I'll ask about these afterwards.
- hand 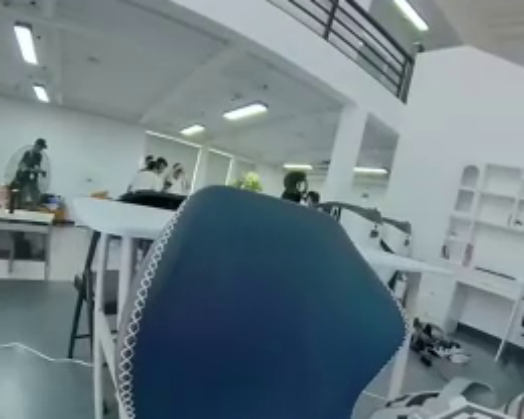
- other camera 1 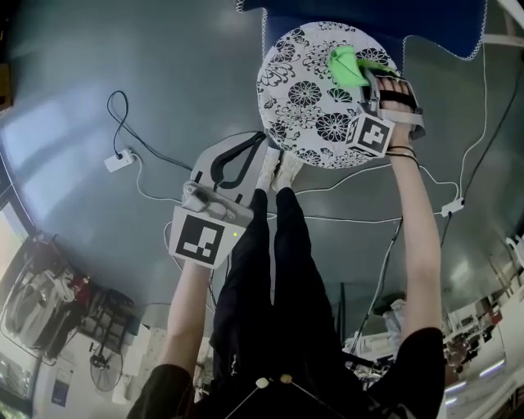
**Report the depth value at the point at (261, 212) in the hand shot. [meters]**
0.43m

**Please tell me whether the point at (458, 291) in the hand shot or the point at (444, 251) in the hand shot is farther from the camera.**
the point at (444, 251) in the hand shot

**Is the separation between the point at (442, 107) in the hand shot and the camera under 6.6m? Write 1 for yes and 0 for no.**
1

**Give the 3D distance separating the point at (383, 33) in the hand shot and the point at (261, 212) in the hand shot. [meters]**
4.75m

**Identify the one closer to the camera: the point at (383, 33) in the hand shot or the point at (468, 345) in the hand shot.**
the point at (468, 345) in the hand shot

